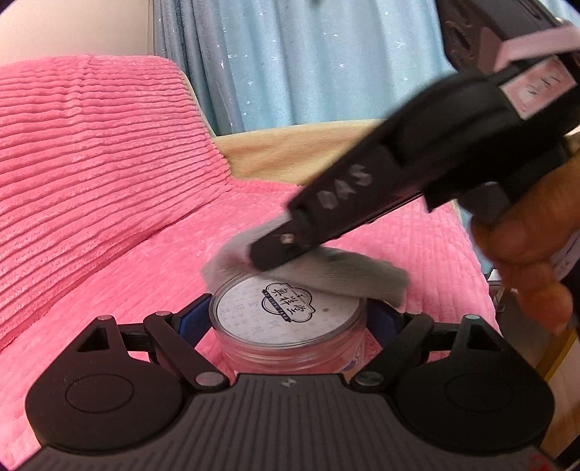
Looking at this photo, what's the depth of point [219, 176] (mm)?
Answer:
740 mm
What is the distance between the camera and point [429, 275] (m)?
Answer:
0.280 m
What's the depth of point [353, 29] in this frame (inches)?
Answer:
24.1 in
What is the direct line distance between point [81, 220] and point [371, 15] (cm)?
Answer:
88.4 cm
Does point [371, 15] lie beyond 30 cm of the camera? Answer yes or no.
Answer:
yes
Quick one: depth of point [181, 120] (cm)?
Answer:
64.5 cm
